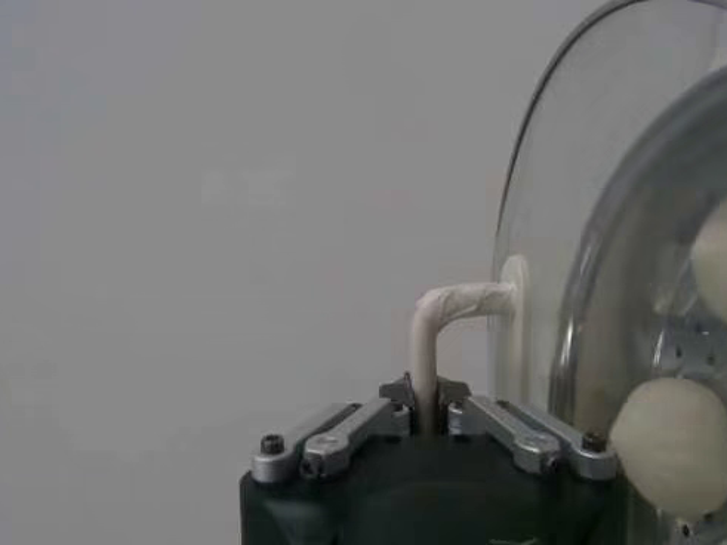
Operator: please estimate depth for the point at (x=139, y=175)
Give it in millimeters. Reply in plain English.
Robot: About 485 mm from the camera.
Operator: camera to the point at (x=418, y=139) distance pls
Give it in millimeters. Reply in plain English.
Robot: 486 mm, roughly.
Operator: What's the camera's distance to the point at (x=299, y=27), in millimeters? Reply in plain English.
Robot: Maybe 489 mm.
